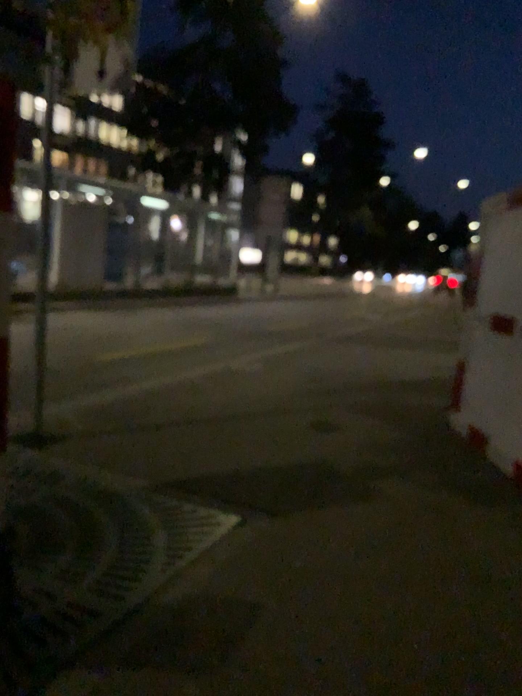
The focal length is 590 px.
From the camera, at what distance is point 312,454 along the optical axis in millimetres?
4379

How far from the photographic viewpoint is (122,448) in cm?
409

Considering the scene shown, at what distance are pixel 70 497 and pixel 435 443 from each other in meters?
3.02

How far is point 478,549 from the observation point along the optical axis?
3039mm

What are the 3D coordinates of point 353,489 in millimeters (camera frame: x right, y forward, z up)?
(588, 3727, -938)

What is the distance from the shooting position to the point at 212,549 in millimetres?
2834

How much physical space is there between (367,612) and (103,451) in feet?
7.26

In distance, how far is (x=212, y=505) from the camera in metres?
3.32

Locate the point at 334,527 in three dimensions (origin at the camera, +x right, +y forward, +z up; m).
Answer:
(0.40, 3.16, -1.00)

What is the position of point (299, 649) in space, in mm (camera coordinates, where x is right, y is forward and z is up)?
(141, 2129, -1113)

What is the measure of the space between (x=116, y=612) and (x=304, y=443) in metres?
2.54

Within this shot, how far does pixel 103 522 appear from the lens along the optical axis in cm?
301

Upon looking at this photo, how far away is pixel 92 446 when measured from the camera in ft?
13.4

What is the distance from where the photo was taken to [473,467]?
4379 millimetres

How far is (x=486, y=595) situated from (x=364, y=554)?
22.3 inches

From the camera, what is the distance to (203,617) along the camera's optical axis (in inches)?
89.3
